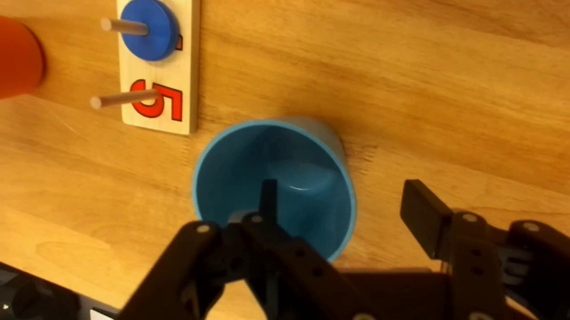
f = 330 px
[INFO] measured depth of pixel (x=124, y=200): 28 centimeters
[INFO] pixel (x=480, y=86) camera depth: 19 centimeters
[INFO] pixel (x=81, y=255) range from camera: 31 centimeters
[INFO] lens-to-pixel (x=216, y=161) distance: 17 centimeters
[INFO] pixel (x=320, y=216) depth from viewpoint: 21 centimeters
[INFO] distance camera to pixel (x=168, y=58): 22 centimeters
